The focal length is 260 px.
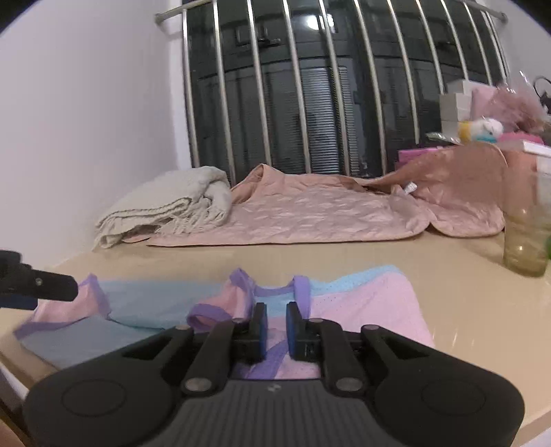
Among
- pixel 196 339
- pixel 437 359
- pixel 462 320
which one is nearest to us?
pixel 437 359

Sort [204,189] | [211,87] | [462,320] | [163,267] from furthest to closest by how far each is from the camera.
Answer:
[211,87] → [204,189] → [163,267] → [462,320]

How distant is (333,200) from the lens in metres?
0.62

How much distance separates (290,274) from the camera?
0.28 m

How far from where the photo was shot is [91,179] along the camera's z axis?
0.51 metres

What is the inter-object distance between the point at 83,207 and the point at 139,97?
0.45 meters

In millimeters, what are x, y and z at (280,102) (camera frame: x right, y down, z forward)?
(16, -513, 794)

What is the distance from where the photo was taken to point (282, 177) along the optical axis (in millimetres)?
821

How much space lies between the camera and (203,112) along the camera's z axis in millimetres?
865

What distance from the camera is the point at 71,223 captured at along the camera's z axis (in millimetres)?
454

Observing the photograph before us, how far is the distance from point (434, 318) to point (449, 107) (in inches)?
30.20

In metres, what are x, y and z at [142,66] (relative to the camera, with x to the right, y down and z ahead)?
(-0.475, -0.649, 0.646)

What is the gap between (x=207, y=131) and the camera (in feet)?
2.91

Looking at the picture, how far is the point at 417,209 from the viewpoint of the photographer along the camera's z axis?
367 mm

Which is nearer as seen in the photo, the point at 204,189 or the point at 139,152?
the point at 204,189

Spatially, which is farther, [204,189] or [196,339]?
[204,189]

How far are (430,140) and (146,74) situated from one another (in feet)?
3.38

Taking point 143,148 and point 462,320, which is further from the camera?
point 143,148

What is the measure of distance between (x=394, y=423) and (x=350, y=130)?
3.048 ft

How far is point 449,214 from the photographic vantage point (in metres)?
0.39

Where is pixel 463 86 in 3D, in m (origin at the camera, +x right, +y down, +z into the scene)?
(0.555, -0.481, 0.487)

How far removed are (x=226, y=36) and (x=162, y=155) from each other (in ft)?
1.79

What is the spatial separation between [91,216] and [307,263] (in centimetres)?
55.2
